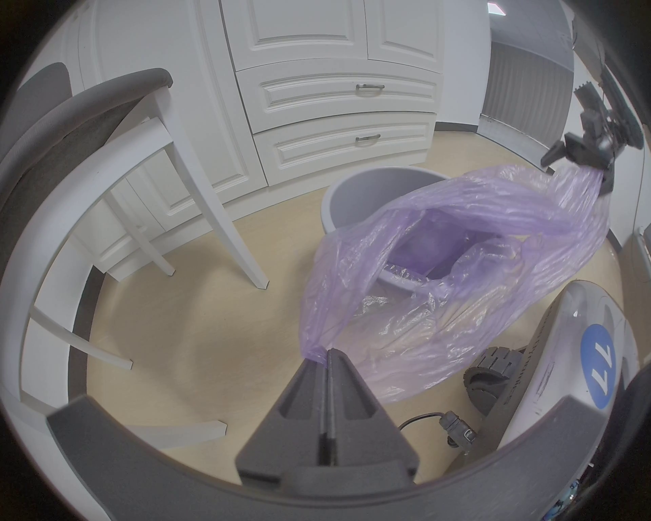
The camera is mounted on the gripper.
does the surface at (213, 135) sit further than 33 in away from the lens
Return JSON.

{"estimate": false}

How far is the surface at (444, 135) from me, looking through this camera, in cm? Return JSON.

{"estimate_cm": 119.1}

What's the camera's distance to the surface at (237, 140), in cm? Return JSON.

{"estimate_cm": 40.9}

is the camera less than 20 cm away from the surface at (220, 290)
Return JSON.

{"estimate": false}

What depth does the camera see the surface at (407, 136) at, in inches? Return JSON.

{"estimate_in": 24.3}

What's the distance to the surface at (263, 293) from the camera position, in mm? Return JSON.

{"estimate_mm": 406}

